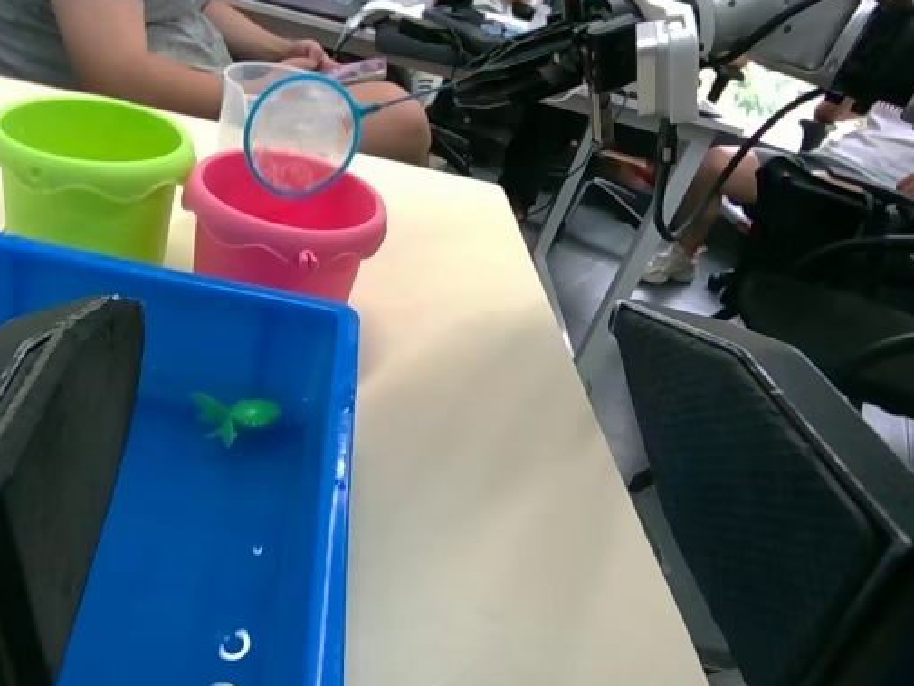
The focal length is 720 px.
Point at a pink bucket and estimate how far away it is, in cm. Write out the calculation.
Pixel: (261, 238)
Edge pixels: (182, 204), (379, 246)
Apparent size = sqrt((379 - 182)^2 + (246 - 204)^2) = 201 px
Actual size: about 11.4 cm
Depth = focal length * actual size / apparent size = 720 * 11.4 / 201 = 40.8 cm
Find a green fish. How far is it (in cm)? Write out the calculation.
Pixel: (248, 413)
Edge pixels: (201, 418), (271, 426)
Apparent size = sqrt((271 - 201)^2 + (426 - 418)^2) = 70 px
Actual size: about 3.4 cm
Depth = focal length * actual size / apparent size = 720 * 3.4 / 70 = 35.0 cm
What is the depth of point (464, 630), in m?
0.285
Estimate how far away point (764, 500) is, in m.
0.066
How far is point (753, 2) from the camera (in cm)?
42.0
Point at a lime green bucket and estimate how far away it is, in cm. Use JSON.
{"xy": [93, 165], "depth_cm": 38.8}
